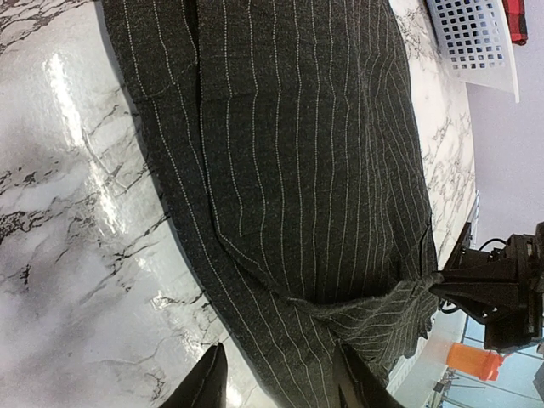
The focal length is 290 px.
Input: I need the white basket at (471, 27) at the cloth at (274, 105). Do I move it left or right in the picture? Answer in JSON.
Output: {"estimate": "left"}
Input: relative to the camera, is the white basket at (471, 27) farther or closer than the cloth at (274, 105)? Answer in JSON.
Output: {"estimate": "farther"}
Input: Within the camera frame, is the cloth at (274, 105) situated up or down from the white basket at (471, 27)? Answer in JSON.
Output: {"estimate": "down"}
